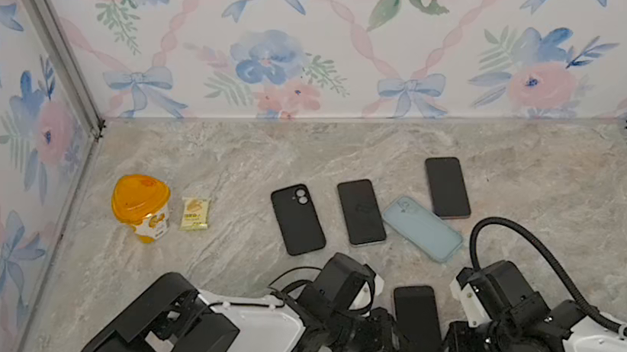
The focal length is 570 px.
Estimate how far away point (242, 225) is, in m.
1.068
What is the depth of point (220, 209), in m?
1.092
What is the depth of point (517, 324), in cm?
70.1
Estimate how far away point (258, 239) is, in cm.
104.7
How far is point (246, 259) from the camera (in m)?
1.022
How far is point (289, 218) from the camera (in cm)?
108.1
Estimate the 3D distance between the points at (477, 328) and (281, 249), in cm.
38.9
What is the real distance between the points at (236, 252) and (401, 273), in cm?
29.9
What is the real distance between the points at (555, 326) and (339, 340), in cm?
28.8
